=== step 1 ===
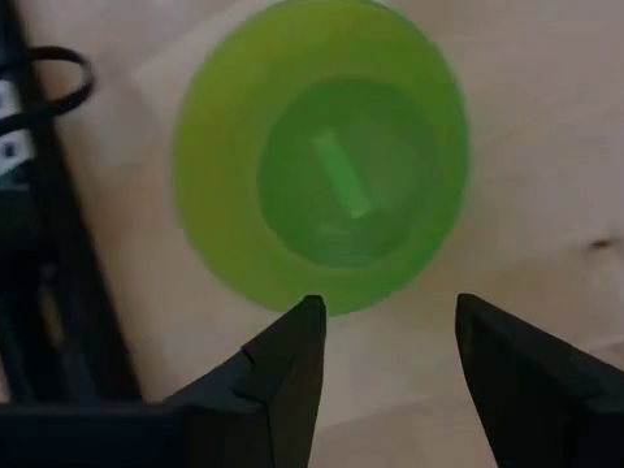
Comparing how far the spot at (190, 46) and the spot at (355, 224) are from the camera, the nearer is the spot at (355, 224).
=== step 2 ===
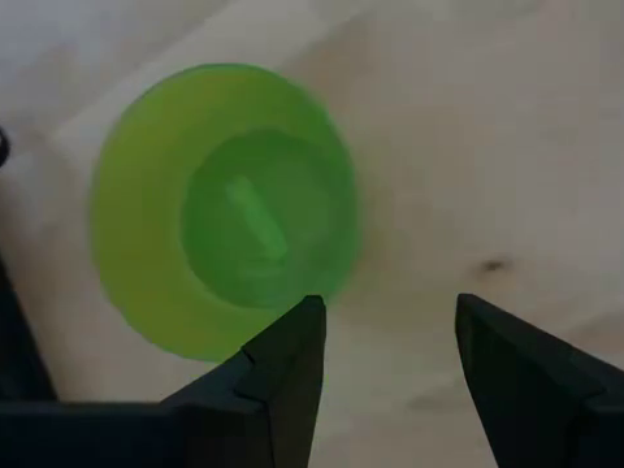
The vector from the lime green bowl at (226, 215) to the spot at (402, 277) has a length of 9.3 centimetres.
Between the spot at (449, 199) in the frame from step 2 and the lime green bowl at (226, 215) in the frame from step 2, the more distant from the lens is the lime green bowl at (226, 215) in the frame from step 2.
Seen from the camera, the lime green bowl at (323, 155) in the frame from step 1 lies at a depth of 20.0 centimetres.
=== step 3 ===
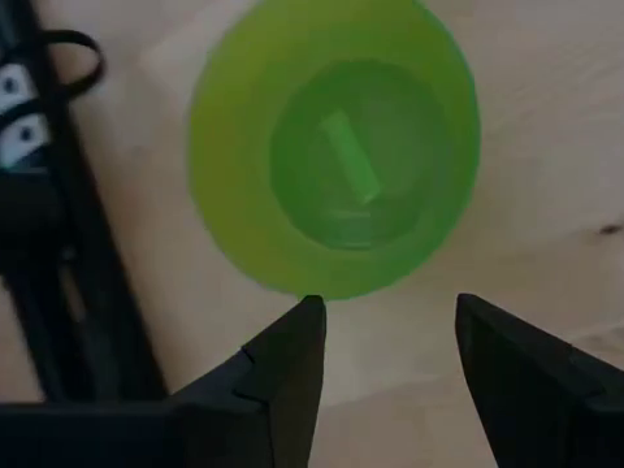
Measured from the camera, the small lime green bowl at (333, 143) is 20.1 centimetres away.
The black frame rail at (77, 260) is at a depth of 24.9 centimetres.
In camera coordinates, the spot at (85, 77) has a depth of 26.3 centimetres.
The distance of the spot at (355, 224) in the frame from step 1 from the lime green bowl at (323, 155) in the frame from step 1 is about 3.6 centimetres.
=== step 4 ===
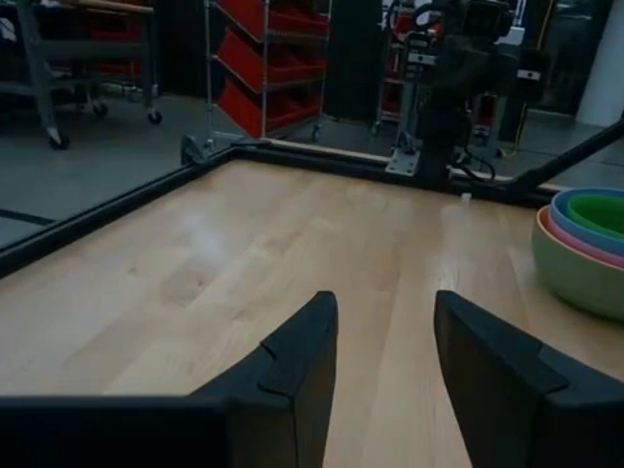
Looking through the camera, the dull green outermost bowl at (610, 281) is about 36.6 centimetres away.
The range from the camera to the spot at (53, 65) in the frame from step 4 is 358.9 centimetres.
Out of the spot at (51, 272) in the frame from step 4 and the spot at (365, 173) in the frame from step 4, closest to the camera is the spot at (51, 272) in the frame from step 4.
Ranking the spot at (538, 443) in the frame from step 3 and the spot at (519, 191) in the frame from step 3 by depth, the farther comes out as the spot at (519, 191) in the frame from step 3.
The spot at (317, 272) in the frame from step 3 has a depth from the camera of 18.7 centimetres.
